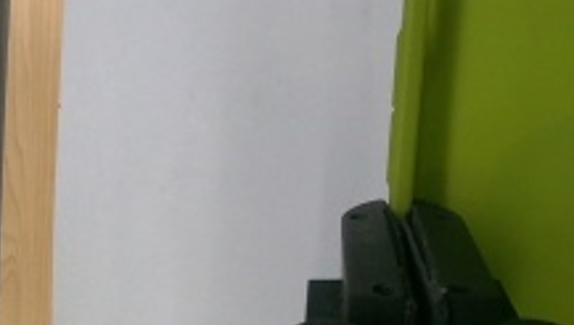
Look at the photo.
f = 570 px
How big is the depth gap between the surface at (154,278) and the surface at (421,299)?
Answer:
244 millimeters.
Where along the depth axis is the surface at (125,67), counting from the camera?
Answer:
347 millimeters.
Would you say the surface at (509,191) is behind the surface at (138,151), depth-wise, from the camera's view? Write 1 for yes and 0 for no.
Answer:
0
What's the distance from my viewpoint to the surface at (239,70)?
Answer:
298 millimeters.
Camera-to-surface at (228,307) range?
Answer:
290 millimeters.
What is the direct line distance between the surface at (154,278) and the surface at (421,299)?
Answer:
265 millimeters.
